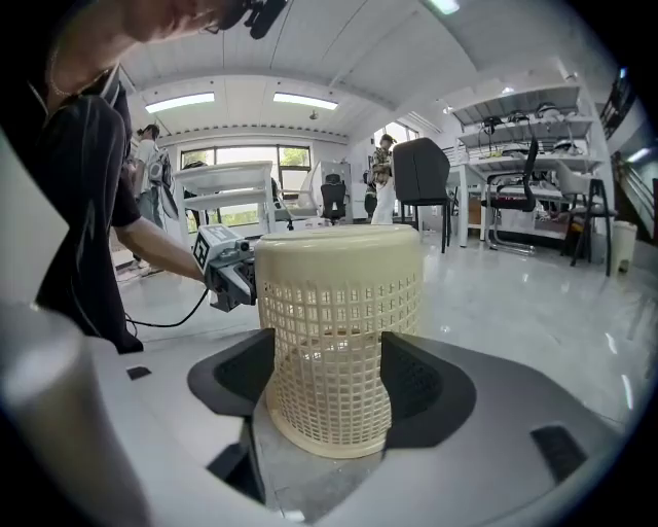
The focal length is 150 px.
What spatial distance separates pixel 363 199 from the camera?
4249 mm

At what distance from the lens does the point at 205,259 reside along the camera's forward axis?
22.8 centimetres

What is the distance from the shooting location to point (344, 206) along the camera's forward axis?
3213 mm

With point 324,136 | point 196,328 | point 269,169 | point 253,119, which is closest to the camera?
point 196,328

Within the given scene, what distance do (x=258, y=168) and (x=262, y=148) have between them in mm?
3704

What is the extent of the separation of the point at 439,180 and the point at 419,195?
174mm

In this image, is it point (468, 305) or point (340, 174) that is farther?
point (340, 174)

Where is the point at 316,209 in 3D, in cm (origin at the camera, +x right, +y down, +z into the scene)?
(-9.1, -43.2, 134.8)

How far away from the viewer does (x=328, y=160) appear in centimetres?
415.5

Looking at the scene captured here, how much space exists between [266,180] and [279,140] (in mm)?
3671

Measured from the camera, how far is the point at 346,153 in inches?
170.73

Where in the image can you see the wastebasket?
(339, 350)

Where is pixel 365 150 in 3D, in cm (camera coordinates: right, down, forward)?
(131.8, -360.9, 455.7)

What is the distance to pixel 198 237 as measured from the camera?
0.235 m

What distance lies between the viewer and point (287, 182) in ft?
13.490

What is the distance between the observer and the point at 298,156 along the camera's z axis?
4065 millimetres

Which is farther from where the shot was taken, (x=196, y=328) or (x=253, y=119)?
(x=253, y=119)

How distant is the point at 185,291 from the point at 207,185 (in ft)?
3.542
